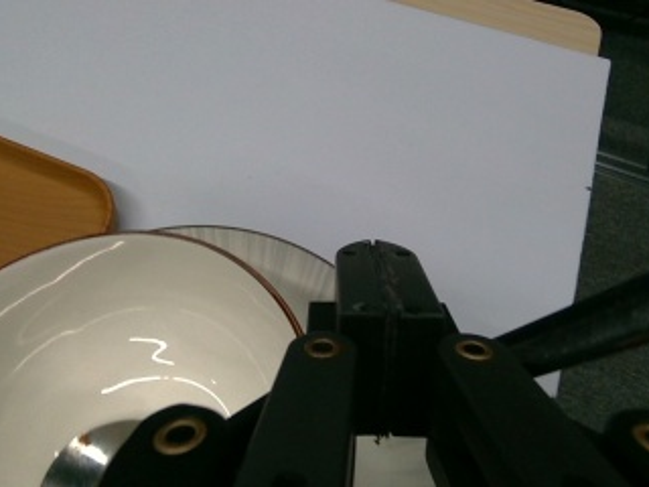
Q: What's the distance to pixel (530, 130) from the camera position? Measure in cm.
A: 26.5 cm
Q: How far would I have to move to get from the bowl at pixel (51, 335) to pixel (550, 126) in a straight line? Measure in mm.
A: 277 mm
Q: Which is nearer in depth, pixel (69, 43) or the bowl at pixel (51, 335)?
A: The bowl at pixel (51, 335)
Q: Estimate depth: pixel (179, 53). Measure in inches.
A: 11.8 in
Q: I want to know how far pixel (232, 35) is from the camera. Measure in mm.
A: 311 mm
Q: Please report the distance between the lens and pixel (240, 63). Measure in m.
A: 0.294 m
